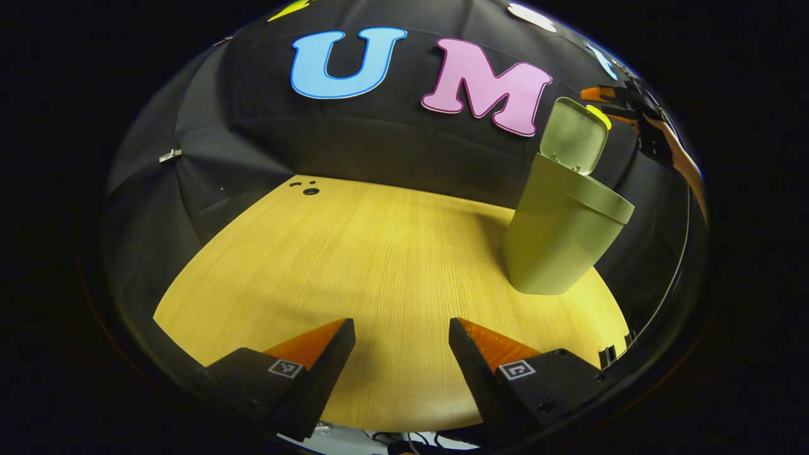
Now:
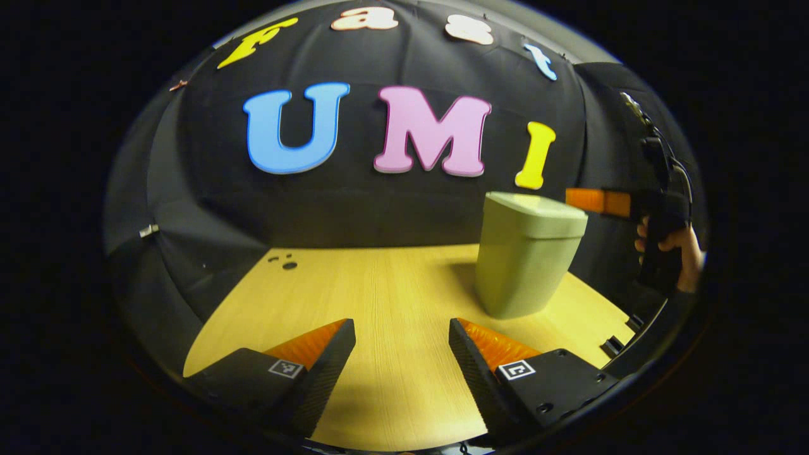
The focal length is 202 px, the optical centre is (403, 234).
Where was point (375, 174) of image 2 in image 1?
[420, 111]
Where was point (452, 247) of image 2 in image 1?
[486, 204]
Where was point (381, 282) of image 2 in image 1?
[404, 223]
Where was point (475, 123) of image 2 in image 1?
[534, 89]
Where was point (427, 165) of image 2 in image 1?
[477, 113]
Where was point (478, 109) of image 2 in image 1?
[539, 77]
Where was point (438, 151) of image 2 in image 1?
[491, 103]
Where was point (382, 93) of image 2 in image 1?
[440, 42]
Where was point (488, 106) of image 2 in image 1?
[549, 78]
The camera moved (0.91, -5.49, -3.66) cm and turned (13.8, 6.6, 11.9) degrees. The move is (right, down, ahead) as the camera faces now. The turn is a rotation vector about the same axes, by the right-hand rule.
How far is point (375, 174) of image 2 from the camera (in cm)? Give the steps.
Match in image 1: (420, 111)
Lens distortion: too large to triangulate
Estimated depth ≈ 57.7 cm
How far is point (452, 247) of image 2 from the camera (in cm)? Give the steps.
Match in image 1: (486, 204)
Lens distortion: small
Without the rotation = (486, 204) rotated by (-13.8, -6.6, -11.9) degrees = (456, 240)
Parallax in y = 240 - 247 = -7 px, too small to triangulate
Estimated depth ≈ 77.1 cm
